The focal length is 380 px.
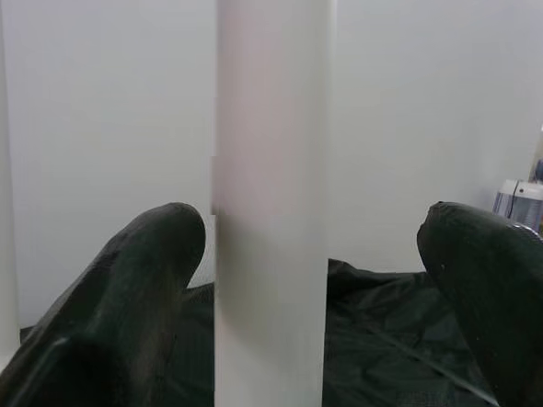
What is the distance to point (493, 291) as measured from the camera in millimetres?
67

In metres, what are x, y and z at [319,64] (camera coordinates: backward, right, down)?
(-0.093, 0.012, -0.035)

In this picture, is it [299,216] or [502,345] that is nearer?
[502,345]

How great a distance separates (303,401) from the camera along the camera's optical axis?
0.10 m

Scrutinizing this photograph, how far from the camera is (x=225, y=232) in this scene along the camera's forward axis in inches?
3.74

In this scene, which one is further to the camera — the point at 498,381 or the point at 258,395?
the point at 258,395

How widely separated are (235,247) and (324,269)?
2.7cm

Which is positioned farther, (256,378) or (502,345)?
(256,378)

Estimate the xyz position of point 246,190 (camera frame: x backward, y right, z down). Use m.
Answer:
(-0.091, -0.006, -0.003)

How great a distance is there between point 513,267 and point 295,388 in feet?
0.20

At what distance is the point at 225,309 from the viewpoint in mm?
98

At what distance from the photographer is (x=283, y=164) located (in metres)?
0.09

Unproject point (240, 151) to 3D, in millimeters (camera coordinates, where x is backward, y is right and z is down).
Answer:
(-92, -8, -13)

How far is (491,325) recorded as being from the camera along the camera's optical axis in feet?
0.22

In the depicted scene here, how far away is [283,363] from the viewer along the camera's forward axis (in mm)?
95

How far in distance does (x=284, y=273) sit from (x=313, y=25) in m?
0.06

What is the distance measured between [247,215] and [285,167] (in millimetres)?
15

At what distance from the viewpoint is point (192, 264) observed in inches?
3.37

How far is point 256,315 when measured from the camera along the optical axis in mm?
93

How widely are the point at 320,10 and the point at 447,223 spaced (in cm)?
6.1
